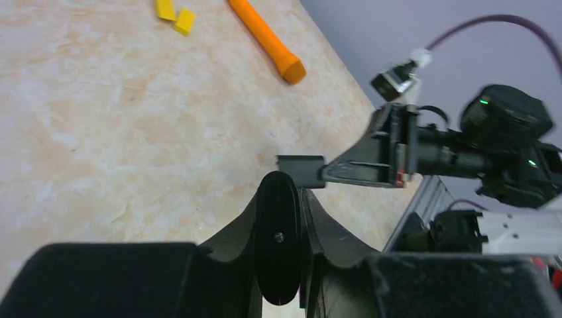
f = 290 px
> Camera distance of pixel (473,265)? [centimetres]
3.4 centimetres
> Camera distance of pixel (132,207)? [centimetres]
33.1 centimetres
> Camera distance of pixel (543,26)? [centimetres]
55.6 centimetres
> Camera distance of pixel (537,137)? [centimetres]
30.0 centimetres
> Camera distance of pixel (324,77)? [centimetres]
68.4 centimetres
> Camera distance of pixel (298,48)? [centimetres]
67.0 centimetres
